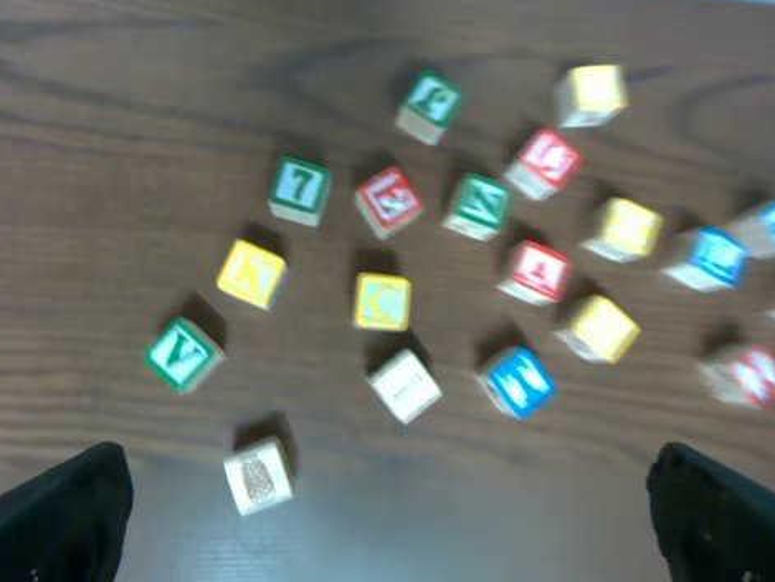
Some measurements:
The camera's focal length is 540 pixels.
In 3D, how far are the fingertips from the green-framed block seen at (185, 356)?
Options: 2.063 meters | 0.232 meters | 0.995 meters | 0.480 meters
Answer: 0.232 meters
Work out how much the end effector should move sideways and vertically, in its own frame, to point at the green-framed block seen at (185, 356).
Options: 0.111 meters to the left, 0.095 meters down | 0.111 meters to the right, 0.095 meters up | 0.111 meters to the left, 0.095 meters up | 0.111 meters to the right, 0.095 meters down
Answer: 0.111 meters to the left, 0.095 meters down
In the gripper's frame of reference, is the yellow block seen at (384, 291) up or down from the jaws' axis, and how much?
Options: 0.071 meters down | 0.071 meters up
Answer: 0.071 meters down
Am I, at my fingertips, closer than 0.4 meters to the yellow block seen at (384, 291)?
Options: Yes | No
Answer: Yes
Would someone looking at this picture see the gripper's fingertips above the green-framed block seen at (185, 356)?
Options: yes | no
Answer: no
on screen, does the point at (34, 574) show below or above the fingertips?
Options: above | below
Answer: below
